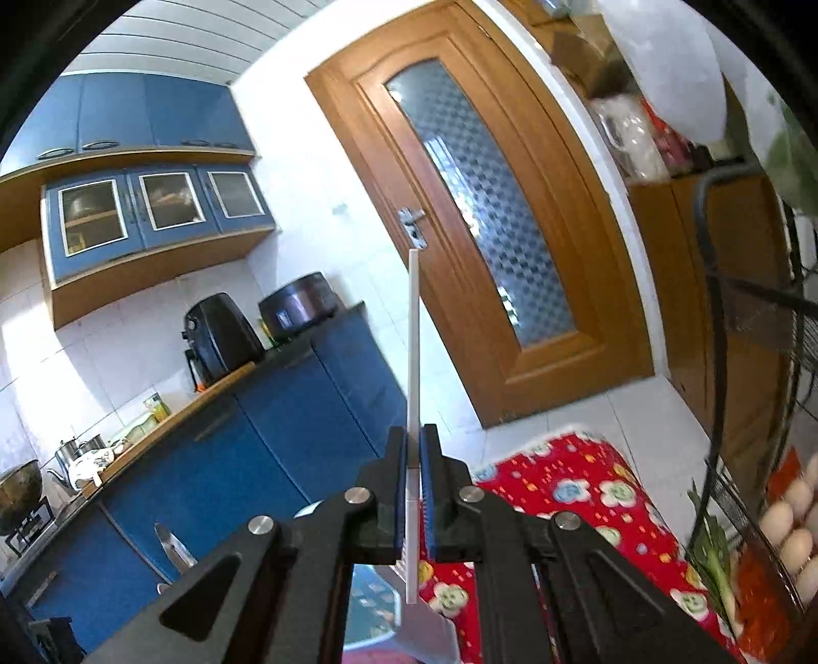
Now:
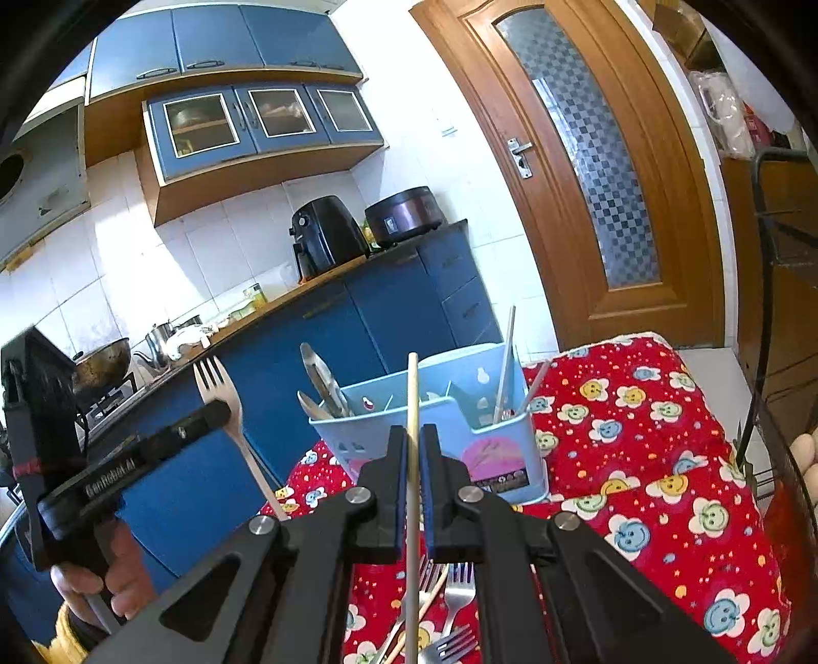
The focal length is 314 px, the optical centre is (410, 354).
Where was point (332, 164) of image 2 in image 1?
[225, 253]
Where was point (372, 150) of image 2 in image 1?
[265, 235]
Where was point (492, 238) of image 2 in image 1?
[392, 317]
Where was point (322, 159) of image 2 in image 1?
[213, 249]
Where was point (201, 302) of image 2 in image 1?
[103, 416]
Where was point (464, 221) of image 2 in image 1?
[361, 303]
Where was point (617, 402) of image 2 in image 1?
hidden
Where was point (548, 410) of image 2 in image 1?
hidden
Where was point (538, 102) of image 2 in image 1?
[429, 165]
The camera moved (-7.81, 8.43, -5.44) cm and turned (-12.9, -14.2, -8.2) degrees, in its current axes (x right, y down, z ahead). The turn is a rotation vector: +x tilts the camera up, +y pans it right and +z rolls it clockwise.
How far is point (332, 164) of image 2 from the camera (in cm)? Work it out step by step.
Match in image 1: (225, 253)
Lens distortion: too large to triangulate
Depth by eye ≈ 131.4 cm
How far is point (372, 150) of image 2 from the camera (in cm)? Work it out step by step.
Match in image 1: (265, 235)
Lens distortion: too large to triangulate
Depth by eye ≈ 136.3 cm
